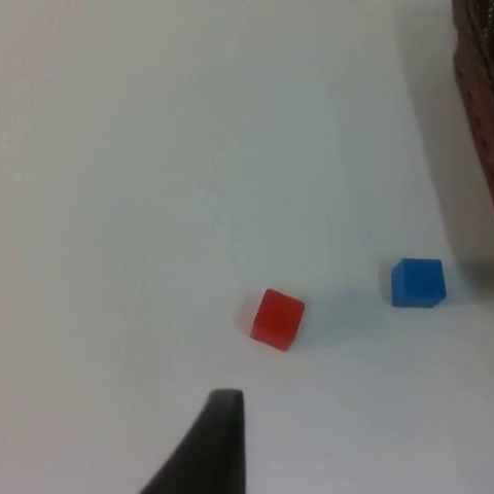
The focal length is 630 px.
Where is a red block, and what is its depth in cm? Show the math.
Pixel: (278, 320)
Edges: (268, 344), (287, 295)
Size in the image = √((287 - 268)² + (344 - 295)²) = 53 px
Real size ≈ 3.6 cm
Depth = focal length · real size / size in the image = 630 · 3.6 / 53 = 42.8 cm
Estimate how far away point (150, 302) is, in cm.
44.6
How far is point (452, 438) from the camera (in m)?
0.432
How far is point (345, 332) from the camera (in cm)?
45.4
